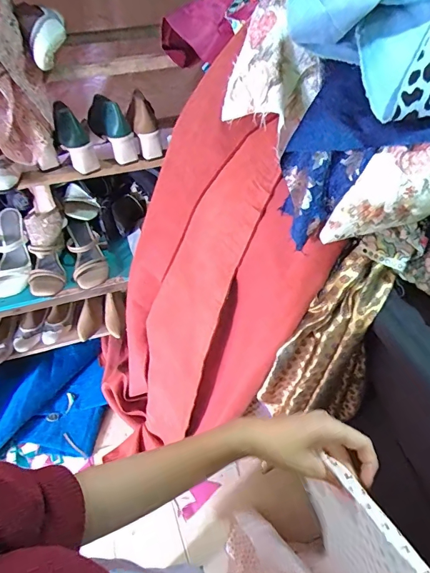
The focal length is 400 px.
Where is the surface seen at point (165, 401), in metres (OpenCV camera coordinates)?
(-0.152, 0.351, 1.221)

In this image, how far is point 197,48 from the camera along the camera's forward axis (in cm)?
71.9

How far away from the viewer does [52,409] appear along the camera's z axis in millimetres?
1324

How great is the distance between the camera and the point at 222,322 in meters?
0.806

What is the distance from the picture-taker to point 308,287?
700 mm

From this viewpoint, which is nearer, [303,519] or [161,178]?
[161,178]

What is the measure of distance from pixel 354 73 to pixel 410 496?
0.753 m

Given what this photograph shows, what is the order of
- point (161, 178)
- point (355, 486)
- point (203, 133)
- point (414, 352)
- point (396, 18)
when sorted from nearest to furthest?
point (355, 486) → point (396, 18) → point (414, 352) → point (203, 133) → point (161, 178)

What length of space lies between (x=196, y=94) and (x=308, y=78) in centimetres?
21.5

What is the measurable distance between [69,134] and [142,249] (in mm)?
283

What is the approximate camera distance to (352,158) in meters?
0.561

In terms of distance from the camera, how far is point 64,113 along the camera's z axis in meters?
0.823

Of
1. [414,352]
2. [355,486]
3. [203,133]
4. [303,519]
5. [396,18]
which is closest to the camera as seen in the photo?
[355,486]

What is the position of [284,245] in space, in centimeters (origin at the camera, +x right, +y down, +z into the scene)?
(11.9, -7.0, 68.0)

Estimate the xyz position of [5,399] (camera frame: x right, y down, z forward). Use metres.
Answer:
(-0.683, 0.366, 1.298)

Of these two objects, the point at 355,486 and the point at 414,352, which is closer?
the point at 355,486

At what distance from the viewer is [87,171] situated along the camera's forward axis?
90.7 centimetres

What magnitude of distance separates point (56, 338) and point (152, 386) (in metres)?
0.353

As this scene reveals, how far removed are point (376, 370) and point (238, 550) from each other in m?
0.657

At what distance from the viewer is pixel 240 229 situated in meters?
0.686

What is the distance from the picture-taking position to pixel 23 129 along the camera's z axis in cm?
77.8

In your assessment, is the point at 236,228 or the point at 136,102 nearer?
the point at 236,228

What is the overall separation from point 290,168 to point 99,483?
48.7cm
